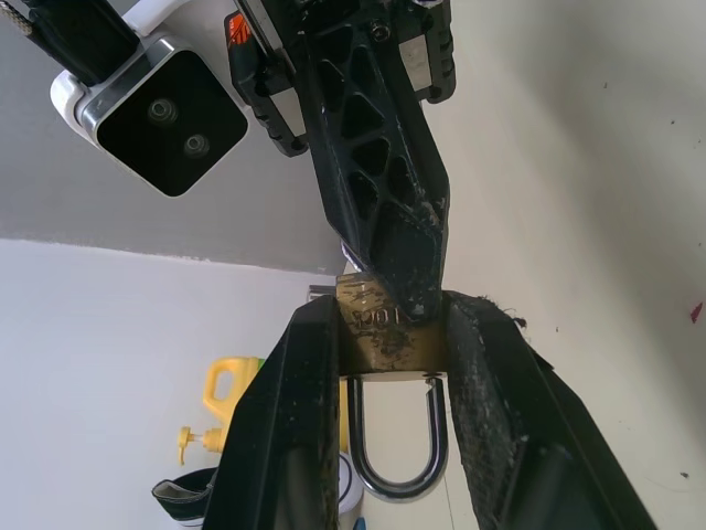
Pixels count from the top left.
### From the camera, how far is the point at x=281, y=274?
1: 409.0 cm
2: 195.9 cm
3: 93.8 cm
3

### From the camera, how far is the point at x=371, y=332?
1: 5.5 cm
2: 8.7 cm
2

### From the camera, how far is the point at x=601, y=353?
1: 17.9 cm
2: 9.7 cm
1

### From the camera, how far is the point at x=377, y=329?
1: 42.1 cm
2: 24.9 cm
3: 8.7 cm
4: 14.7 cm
3

